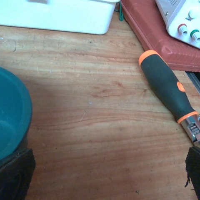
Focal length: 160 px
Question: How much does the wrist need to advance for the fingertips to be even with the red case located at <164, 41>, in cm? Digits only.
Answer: 21.2

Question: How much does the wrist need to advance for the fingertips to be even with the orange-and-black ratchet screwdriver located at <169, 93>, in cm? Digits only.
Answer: 12.8

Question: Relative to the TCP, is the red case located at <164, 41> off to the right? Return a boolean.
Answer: true

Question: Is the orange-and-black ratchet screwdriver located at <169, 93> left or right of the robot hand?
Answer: right

